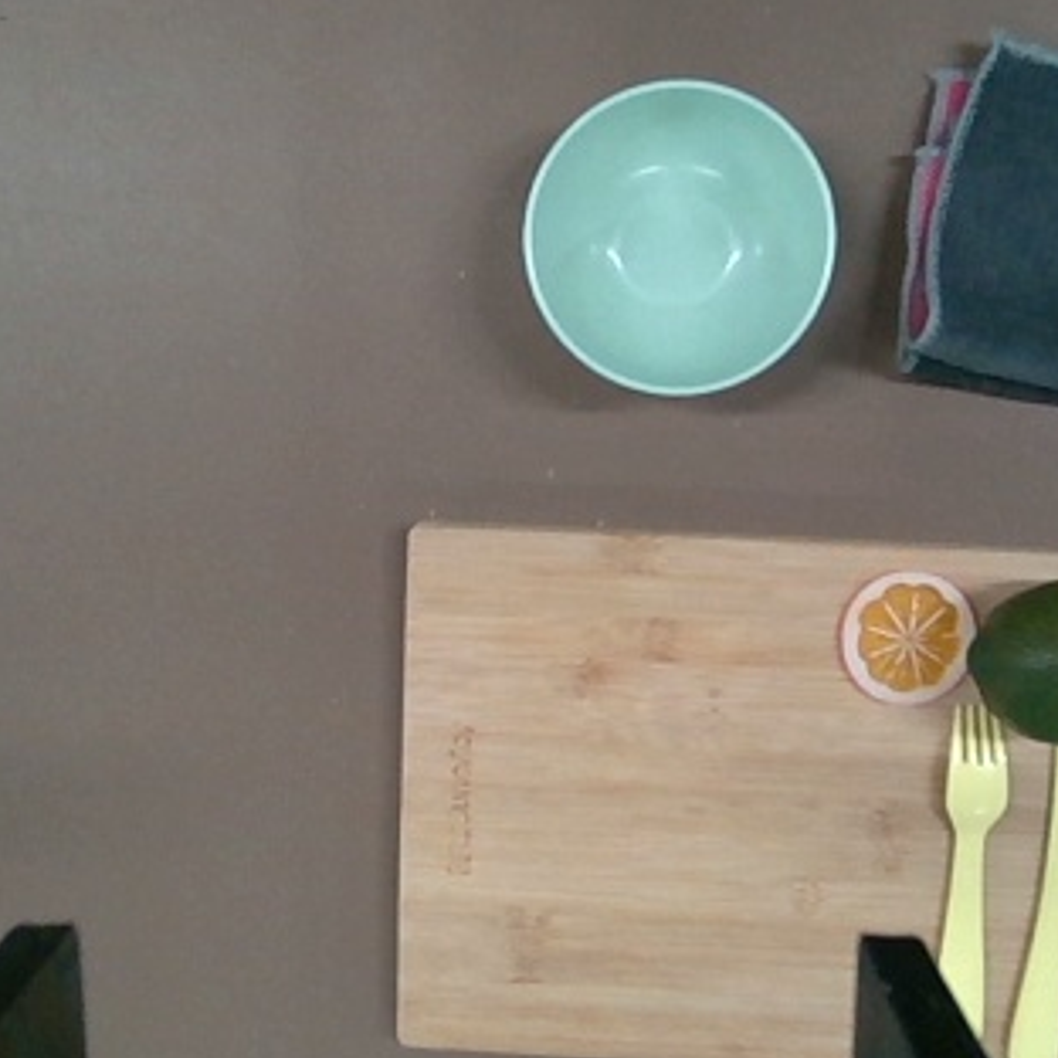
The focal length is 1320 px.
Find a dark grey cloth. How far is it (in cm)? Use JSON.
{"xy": [1052, 242], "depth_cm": 53.5}
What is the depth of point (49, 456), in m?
0.582
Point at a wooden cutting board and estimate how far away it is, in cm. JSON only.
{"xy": [662, 818], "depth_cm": 57.5}
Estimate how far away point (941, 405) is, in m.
0.563
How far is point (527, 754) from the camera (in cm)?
57.4
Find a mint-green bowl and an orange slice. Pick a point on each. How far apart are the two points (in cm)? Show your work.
Mint-green bowl: at (683, 225), depth ≈ 54.7 cm
Orange slice: at (910, 625), depth ≈ 55.6 cm
Offset in the image plane ≈ 19.4 cm
Depth offset = 55.6 − 54.7 = 0.9 cm
Straight-line distance = √(offset in the image plane² + depth offset²) = √(19.4² + 0.9²) = 19.4 cm
